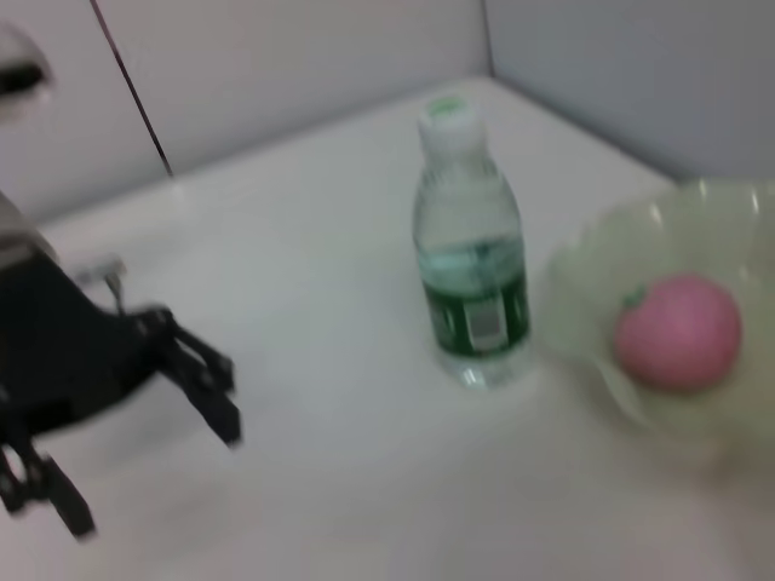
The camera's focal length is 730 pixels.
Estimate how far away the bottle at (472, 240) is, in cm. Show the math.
Physical span ≈ 5.8 cm
Edges: (416, 251), (522, 231)
Apparent span = √((522 - 416)² + (251 - 231)²) = 108 px
Depth = focal length · physical span / apparent span = 730 · 5.8 / 108 = 39.2 cm
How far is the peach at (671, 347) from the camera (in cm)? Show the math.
Physical span ≈ 6.6 cm
Edges: (637, 380), (728, 293)
Apparent span = √((728 - 637)² + (380 - 293)²) = 126 px
Depth = focal length · physical span / apparent span = 730 · 6.6 / 126 = 38.2 cm
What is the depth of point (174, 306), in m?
0.57
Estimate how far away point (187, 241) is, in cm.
65.2
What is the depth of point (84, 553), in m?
0.41
